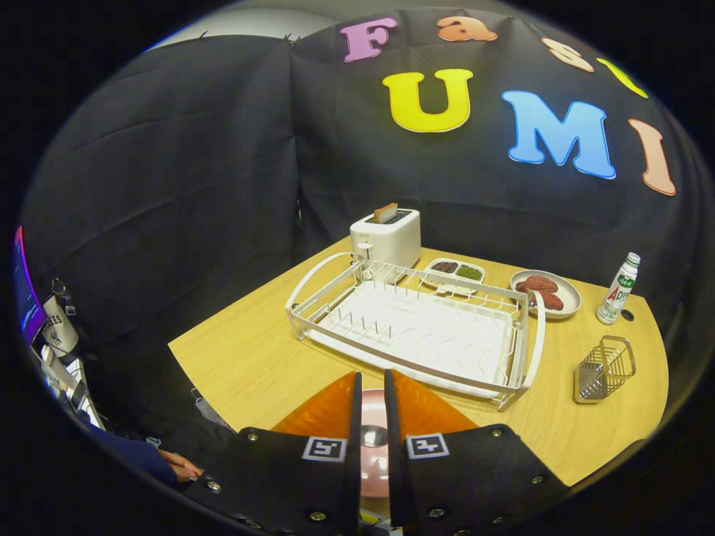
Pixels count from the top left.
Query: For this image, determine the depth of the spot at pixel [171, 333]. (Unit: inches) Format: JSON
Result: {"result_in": 26.2}
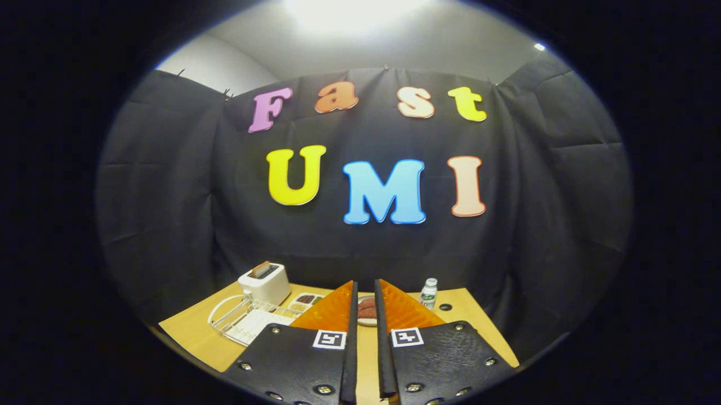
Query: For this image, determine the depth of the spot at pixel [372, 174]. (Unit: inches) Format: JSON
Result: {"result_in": 28.1}
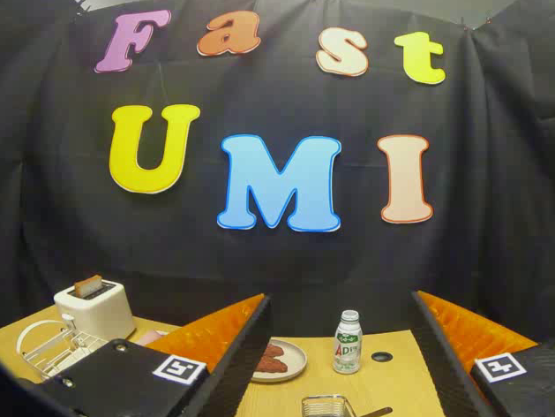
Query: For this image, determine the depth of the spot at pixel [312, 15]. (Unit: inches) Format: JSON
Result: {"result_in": 28.2}
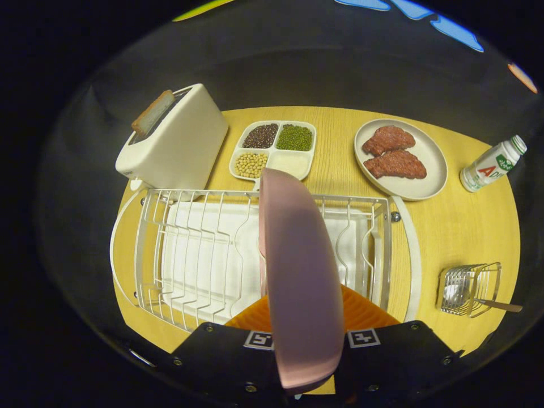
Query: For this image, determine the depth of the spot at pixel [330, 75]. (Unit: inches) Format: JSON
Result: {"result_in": 11.1}
